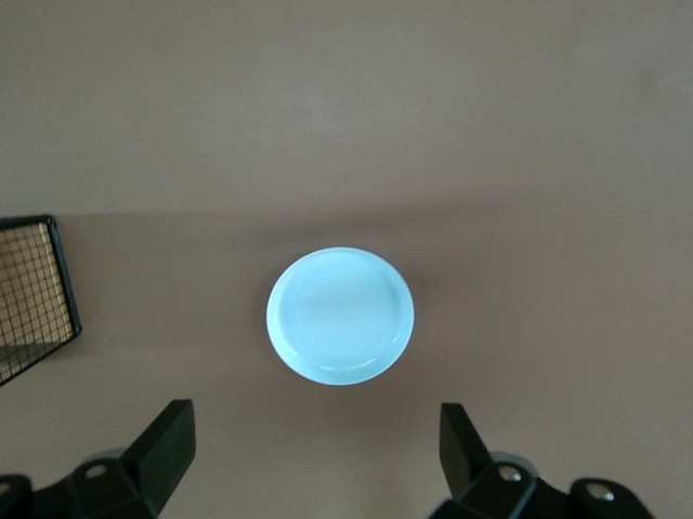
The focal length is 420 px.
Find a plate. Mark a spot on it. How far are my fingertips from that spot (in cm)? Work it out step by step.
Where the fingertips would meet: pixel (321, 413), depth ≈ 16.4 cm
Plate: pixel (340, 305), depth ≈ 54.2 cm
Forward = object depth - fingertip depth = 54.2 - 16.4 = 37.8 cm
Right of the fingertips ≈ 0.0 cm
Down from the fingertips ≈ -0.3 cm
Straight-line distance = √(forward² + right² + down²) = √(37.8² + 0.0² + (-0.3)²) = 37.8 cm
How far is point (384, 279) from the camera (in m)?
0.534
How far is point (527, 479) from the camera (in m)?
0.102
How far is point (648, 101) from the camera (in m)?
0.493
